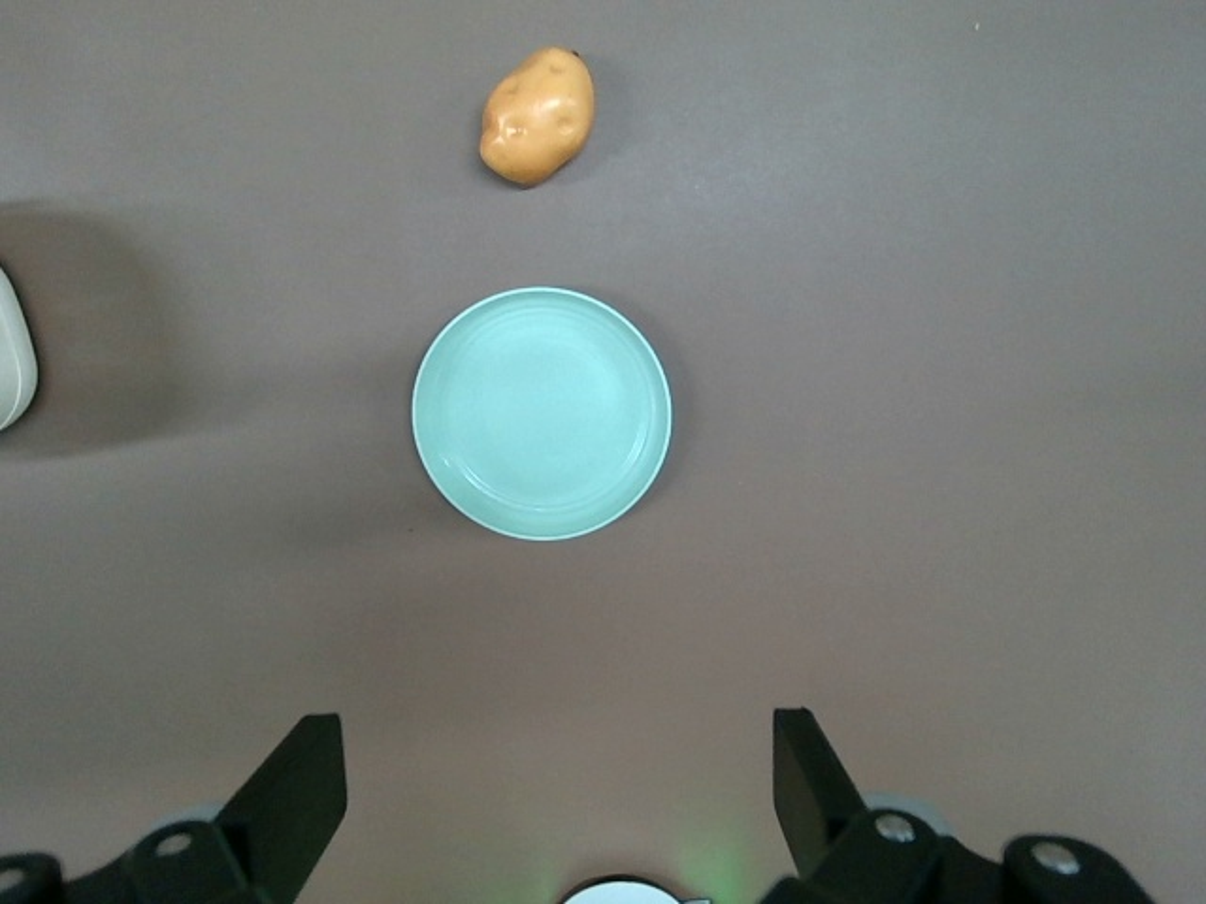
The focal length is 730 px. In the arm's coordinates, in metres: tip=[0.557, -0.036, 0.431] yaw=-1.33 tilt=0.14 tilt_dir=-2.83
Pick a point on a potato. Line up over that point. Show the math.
Potato: at (537, 117)
Spot straight below the gripper: (595, 376)
Offset right in the picture: about -0.033 m
Offset up in the picture: about 0.180 m
Picture right, in the arm's axes = (cos(yaw), sin(yaw)) = (cos(-1.33), sin(-1.33)) = (0.238, -0.971)
Picture up, in the arm's axes = (-sin(yaw), cos(yaw)) = (0.971, 0.238)
Move = offset right * picture right + offset up * picture up = -0.033 * (0.238, -0.971) + 0.180 * (0.971, 0.238) = (0.167, 0.075) m
Goal = tip + move = (0.557, -0.036) + (0.167, 0.075) = (0.724, 0.039) m
Length of the move = sqrt(0.167^2 + 0.075^2) = 0.183 m
Lined up before moving (within 0.02 m)? 0.183 >= 0.02, so no
